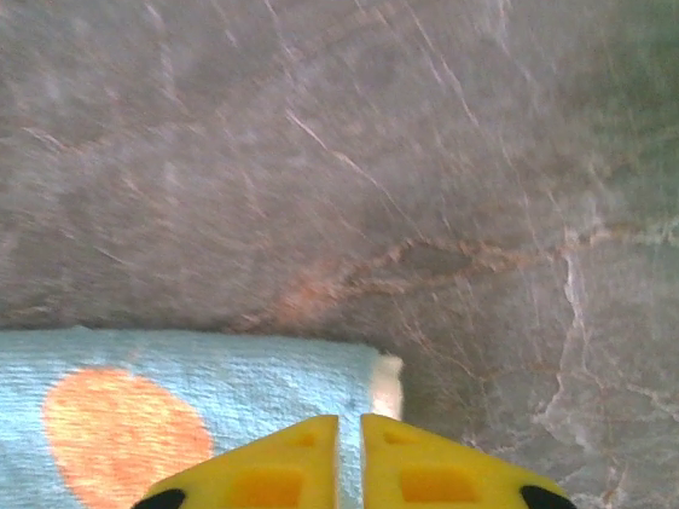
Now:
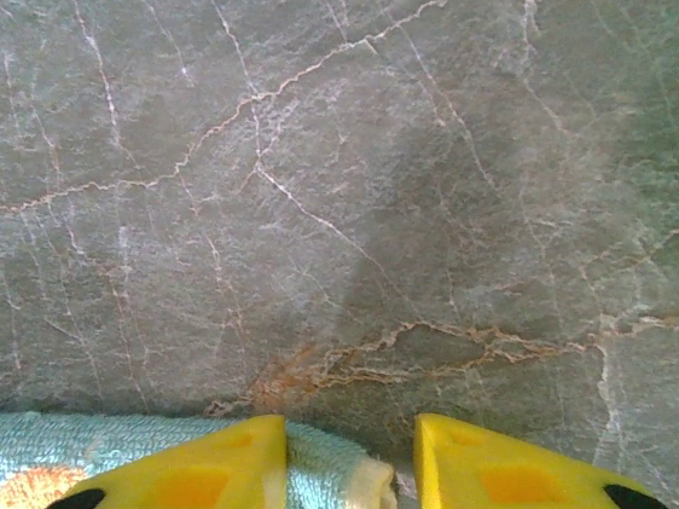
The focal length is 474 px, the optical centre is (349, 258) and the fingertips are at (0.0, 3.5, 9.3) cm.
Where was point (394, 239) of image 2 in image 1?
[399, 170]
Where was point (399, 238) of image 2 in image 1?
[403, 169]
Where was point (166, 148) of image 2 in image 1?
[210, 96]
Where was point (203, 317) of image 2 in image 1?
[236, 240]
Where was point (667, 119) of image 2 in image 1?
[610, 73]
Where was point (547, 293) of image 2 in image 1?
[522, 211]
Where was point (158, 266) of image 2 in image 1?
[199, 197]
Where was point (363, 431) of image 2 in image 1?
[371, 337]
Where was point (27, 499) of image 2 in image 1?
[75, 397]
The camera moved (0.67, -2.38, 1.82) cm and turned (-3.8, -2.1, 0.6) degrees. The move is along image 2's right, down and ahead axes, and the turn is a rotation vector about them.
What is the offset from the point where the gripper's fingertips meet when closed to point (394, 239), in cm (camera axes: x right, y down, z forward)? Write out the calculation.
Match in image 1: (399, 170)
Lens distortion: small
With the camera's turn undone = (399, 170) rotated by (3.8, 2.1, -0.6) degrees = (416, 136)
Shift in y = 136 - 239 = -103 px
Pixels from centre = 136 - 258 = -122 px
Depth = (focal length * move down - pixels from centre * move ahead) / shift = (474 * (-2.38) - (-122) * 1.82) / (-103) = (-1128.12 - (-222.04)) / (-103) = -906.08 / (-103) = 8.8 cm
Right of the camera = (x - centre x) * depth / focal length = (394 - 349) * 8.8 / 474 = 0.8 cm
Down from the camera = (y - centre y) * depth / focal length = (239 - 258) * 8.8 / 474 = -0.4 cm
From the fingertips = (right, down, depth) - fingertips = (0.8, -0.4, 8.8) - (0.0, 3.5, 9.3) = (0.8, -3.9, -0.5) cm
Would the fingertips close on that exact spot? no
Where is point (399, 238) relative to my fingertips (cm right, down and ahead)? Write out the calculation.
Match in image 1: (403, 169)
Lens distortion: small
With the camera's turn undone = (403, 169) rotated by (3.8, 2.1, -0.6) degrees = (421, 135)
Shift in y = 135 - 238 = -103 px
Pixels from centre = 135 - 258 = -123 px
Depth = (focal length * move down - pixels from centre * move ahead) / shift = (474 * (-2.38) - (-123) * 1.82) / (-103) = (-1128.12 - (-223.86)) / (-103) = -904.26 / (-103) = 8.8 cm
Right of the camera = (x - centre x) * depth / focal length = (399 - 349) * 8.8 / 474 = 0.9 cm
Down from the camera = (y - centre y) * depth / focal length = (238 - 258) * 8.8 / 474 = -0.4 cm
From the fingertips = (right, down, depth) - fingertips = (0.9, -0.4, 8.8) - (0.0, 3.5, 9.3) = (0.9, -3.9, -0.5) cm
Would the fingertips close on that exact spot? no
